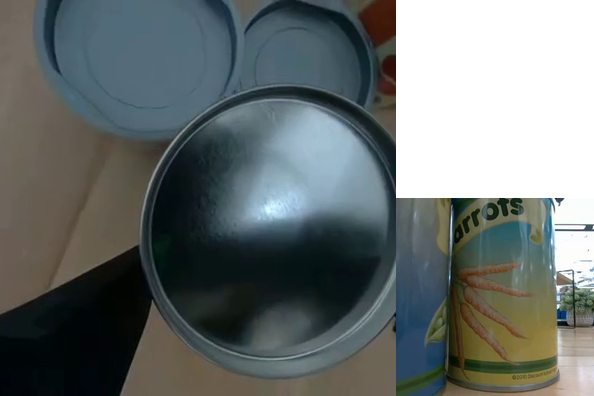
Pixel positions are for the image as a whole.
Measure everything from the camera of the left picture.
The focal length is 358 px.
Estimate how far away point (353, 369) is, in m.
0.192
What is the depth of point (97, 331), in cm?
7.1
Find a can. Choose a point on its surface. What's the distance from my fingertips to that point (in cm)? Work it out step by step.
Where the fingertips would meet: at (275, 264), depth ≈ 11.0 cm
Can: at (283, 224), depth ≈ 8.4 cm
Ahead = object depth - fingertip depth = 8.4 - 11.0 = -2.6 cm
Right of the fingertips ≈ 0.0 cm
Down from the fingertips ≈ -1.4 cm
Straight-line distance = √(ahead² + right² + down²) = √((-2.6)² + 0.0² + (-1.4)²) = 3.0 cm
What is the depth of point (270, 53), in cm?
14.3
